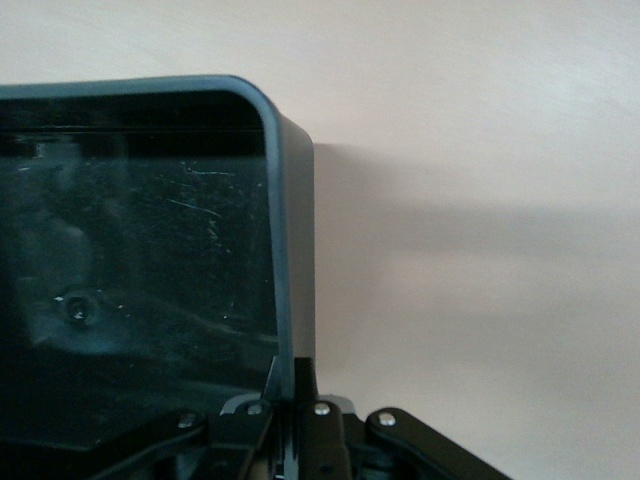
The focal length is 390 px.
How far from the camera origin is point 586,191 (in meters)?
0.239

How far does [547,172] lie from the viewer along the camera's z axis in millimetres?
237

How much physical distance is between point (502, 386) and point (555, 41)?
225 mm

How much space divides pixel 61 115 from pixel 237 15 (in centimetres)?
12.5

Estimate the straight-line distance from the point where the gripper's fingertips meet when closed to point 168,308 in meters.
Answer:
0.092

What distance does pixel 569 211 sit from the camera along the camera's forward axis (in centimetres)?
24.3

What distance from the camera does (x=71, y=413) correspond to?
0.229 m

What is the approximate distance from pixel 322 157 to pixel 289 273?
0.143m

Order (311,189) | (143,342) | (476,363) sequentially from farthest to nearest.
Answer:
(476,363)
(143,342)
(311,189)

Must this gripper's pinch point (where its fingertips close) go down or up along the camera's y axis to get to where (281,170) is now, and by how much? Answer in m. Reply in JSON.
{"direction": "up", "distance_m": 0.078}

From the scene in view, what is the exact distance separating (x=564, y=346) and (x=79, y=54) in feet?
1.195

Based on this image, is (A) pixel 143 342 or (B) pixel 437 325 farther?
(B) pixel 437 325

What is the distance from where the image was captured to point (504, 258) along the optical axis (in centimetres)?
25.1

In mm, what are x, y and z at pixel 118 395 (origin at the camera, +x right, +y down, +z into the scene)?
(-121, 91, 228)

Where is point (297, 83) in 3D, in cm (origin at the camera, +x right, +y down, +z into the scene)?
(-1.5, -9.4, 22.8)

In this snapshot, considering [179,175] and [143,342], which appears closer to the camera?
[179,175]

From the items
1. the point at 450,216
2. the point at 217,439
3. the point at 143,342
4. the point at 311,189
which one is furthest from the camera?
the point at 450,216

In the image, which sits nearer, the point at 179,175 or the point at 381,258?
the point at 179,175

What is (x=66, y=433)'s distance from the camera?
0.752 feet

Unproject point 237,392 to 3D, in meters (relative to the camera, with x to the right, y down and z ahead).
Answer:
(-0.050, 0.089, 0.227)

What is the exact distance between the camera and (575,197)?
0.240m

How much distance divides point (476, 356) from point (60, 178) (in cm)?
27.7

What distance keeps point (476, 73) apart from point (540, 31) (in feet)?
0.134

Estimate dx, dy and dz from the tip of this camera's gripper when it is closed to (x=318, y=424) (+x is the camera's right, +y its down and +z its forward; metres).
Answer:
(0.010, -0.008, -0.054)

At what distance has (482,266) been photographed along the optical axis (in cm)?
25.3

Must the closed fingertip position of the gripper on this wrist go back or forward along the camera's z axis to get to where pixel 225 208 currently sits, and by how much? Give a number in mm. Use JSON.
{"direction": "forward", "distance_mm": 33}

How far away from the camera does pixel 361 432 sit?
113 millimetres
